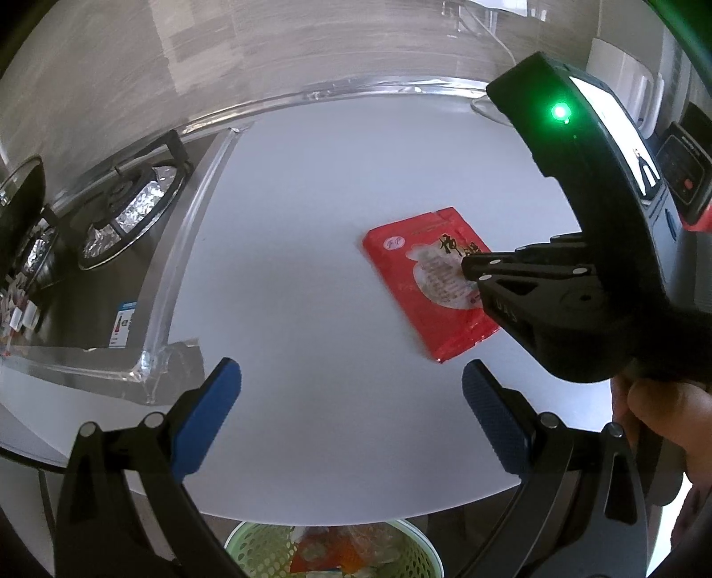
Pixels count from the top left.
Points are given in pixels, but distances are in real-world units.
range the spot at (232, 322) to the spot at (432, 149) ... 296 millimetres
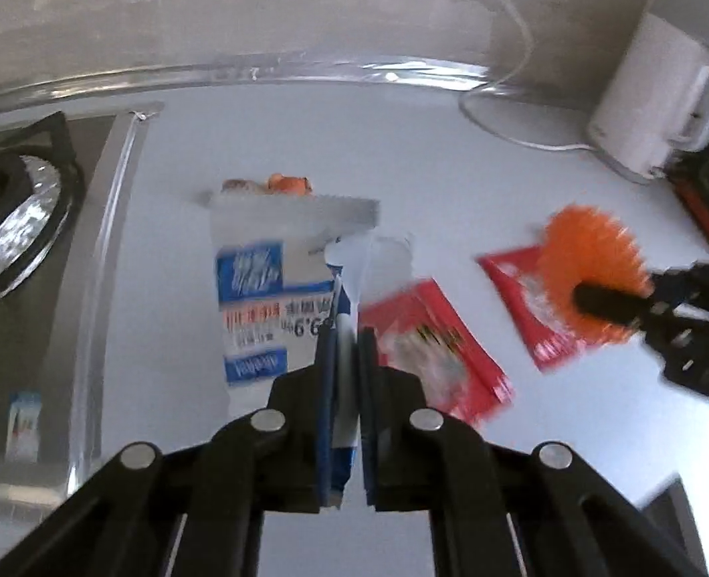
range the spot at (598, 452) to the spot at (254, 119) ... 474 millimetres
